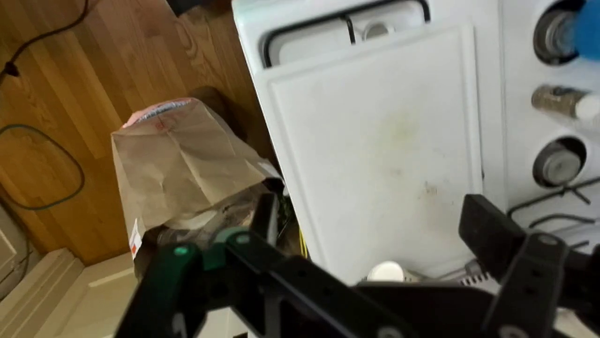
Query: What's the straight distance from the spot at pixel column 190, row 49 over to the spot at pixel column 552, row 217 (inches)?
Result: 50.7in.
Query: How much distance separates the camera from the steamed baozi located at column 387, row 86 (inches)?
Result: Not in this picture.
Query: What's the range from the camera to the spot at pixel column 545, row 113 (inches)?
Result: 22.6in.
Query: Compared with the white board located at column 346, row 131, is the spot at pixel column 115, row 75 closer to the camera? Return a boolean.
Result: False
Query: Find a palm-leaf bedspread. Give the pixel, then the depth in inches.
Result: Not in frame.
